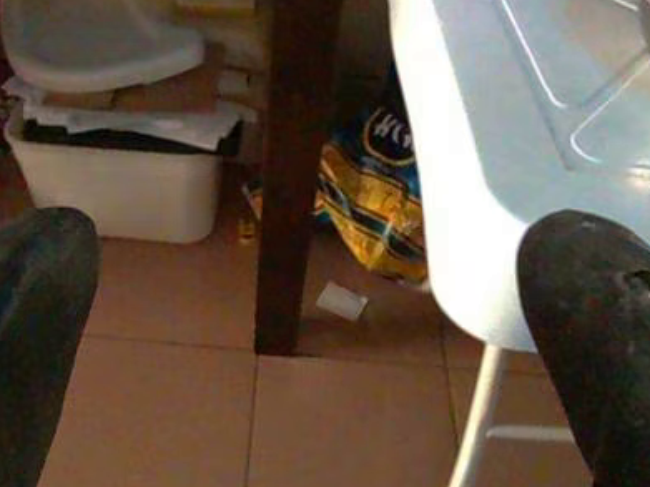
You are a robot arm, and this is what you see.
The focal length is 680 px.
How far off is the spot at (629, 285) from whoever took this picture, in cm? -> approx. 8.0 cm
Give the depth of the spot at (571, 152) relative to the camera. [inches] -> approx. 7.9 in
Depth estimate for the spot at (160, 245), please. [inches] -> approx. 42.9 in
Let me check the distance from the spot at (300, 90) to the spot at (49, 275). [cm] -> approx. 58.1 cm
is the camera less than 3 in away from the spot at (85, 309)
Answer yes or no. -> no
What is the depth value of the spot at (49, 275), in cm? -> approx. 7.9 cm
